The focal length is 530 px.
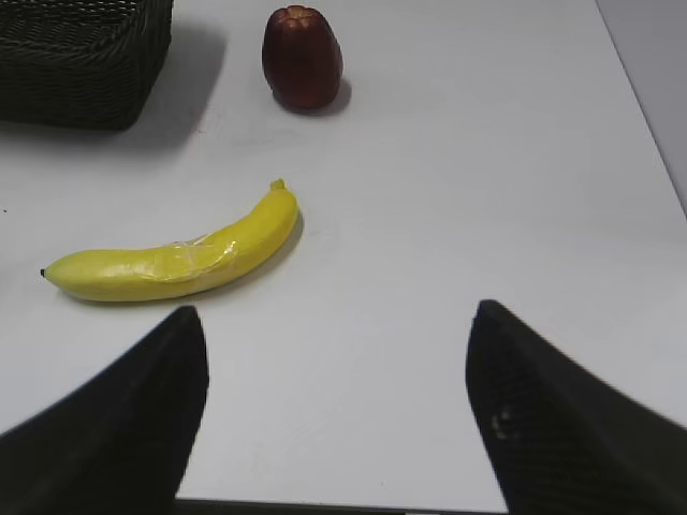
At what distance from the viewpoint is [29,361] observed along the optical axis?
0.34m

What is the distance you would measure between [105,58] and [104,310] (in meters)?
0.18

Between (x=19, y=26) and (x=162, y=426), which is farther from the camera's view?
(x=19, y=26)

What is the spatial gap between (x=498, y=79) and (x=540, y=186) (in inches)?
5.39

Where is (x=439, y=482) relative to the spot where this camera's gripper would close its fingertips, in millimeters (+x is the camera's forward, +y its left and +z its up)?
(183, -55, -115)

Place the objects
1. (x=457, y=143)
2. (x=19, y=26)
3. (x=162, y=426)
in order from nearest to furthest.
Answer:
(x=162, y=426) → (x=457, y=143) → (x=19, y=26)

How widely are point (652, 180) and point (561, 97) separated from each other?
11.7 cm

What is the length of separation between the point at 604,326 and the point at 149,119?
0.40m

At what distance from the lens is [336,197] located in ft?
1.39

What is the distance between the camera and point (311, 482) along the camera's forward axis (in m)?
0.30

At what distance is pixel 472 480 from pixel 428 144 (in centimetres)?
27.3

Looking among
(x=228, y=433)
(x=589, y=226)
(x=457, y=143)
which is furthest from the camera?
(x=457, y=143)

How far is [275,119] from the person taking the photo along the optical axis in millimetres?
474

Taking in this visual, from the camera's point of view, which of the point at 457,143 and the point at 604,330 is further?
the point at 457,143

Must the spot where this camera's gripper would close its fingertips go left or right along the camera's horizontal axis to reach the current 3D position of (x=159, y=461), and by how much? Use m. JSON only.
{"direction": "left", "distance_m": 0.031}

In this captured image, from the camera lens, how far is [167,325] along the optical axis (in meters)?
0.11

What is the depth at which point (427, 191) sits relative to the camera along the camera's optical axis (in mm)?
433

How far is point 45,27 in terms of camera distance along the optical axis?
529mm

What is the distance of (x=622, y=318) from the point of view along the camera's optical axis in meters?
0.37

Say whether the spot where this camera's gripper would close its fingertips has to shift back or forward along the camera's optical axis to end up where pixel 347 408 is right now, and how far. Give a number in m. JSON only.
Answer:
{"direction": "forward", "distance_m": 0.205}

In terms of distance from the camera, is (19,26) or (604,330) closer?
(604,330)

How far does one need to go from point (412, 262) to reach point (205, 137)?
21.1 centimetres

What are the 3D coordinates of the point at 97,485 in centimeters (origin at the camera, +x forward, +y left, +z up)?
(6.9, 3.2, -3.2)

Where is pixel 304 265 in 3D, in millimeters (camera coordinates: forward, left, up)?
(386, 30, -20)

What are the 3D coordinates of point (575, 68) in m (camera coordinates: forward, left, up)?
(0.533, -0.231, 0.171)

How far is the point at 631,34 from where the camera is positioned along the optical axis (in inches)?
22.33

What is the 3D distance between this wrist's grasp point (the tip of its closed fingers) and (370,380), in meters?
0.23
